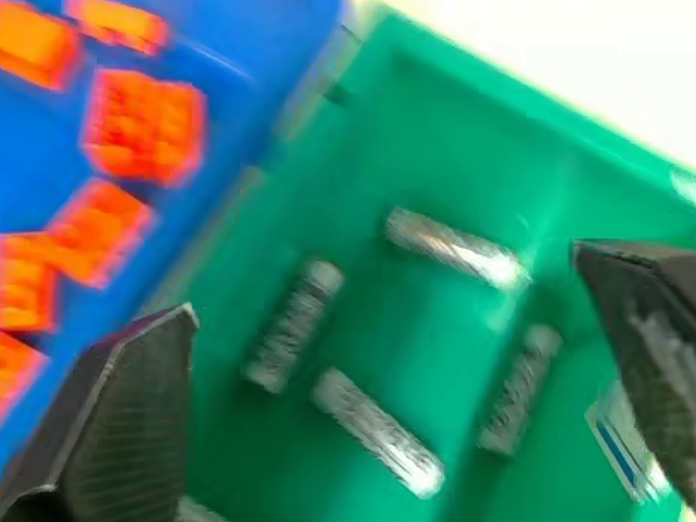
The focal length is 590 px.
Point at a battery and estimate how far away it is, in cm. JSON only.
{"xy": [403, 454], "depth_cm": 20.0}
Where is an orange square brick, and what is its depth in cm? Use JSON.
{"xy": [29, 43], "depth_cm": 21.7}
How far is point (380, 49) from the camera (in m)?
0.176
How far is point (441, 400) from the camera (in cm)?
21.6
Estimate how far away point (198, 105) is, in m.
0.218
